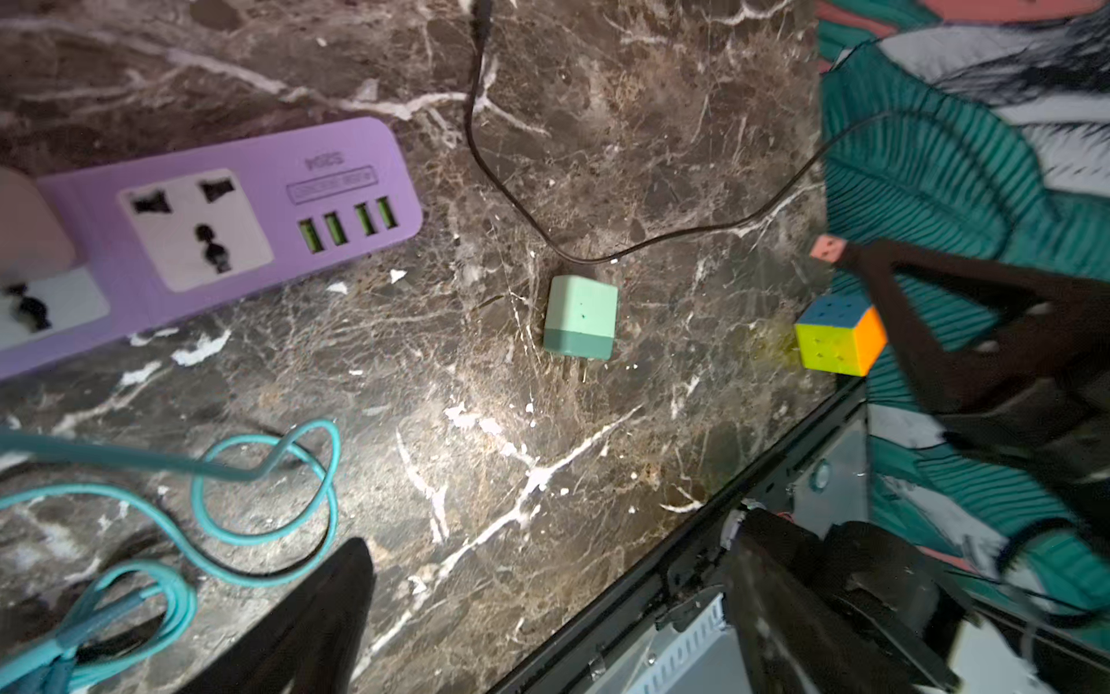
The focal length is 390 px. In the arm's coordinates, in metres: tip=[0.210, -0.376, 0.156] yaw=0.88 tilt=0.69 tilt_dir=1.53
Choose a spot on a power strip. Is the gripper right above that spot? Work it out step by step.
Power strip: at (241, 222)
Spot straight below the gripper: (404, 419)
Gap right in the image ~ -0.064 m
Gap up in the image ~ 0.087 m
Image right, in the arm's axes = (cos(yaw), sin(yaw)) = (cos(0.88), sin(0.88)) = (0.637, 0.771)
Image up, in the arm's axes = (-sin(yaw), cos(yaw)) = (-0.771, 0.637)
Move = gap right * image right + gap up * image up = -0.064 * (0.637, 0.771) + 0.087 * (-0.771, 0.637) = (-0.108, 0.006) m
Target = tip + move = (0.210, -0.376) + (-0.108, 0.006) = (0.102, -0.370) m
Distance to move = sqrt((-0.108)**2 + 0.006**2) = 0.108 m
Lined up (within 0.02 m)? 0.108 >= 0.02, so no
